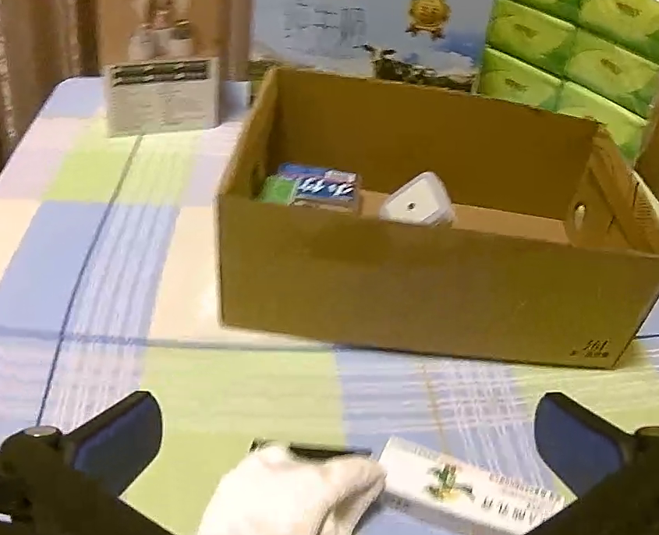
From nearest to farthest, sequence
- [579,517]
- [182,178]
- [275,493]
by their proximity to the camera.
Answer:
[579,517] < [275,493] < [182,178]

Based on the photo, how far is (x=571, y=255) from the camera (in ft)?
1.22

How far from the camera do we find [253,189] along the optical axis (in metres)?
0.47

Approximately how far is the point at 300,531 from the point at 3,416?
23.2cm

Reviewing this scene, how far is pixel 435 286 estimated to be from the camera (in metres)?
0.40

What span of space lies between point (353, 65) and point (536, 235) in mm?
286

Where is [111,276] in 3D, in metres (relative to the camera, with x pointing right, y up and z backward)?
(-0.186, -0.008, -0.476)

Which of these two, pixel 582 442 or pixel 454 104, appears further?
pixel 454 104

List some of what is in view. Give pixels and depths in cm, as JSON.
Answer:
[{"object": "white carton", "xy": [466, 488], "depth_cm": 33.8}, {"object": "white sock", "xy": [287, 502], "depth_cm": 29.4}, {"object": "bench", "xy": [69, 260], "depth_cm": 48.2}, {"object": "cardboard box", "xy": [426, 290], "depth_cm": 40.3}]

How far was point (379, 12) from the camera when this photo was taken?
0.60m

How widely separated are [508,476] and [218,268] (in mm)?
252

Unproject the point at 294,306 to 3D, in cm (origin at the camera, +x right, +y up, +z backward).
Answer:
(-2.6, -2.9, -42.7)

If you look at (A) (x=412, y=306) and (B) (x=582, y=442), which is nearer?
(B) (x=582, y=442)

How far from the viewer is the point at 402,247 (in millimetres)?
378

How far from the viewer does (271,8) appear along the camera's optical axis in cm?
61.4

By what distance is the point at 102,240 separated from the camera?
50.5 centimetres

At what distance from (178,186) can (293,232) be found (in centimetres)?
24.8

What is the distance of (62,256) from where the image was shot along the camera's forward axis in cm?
48.5
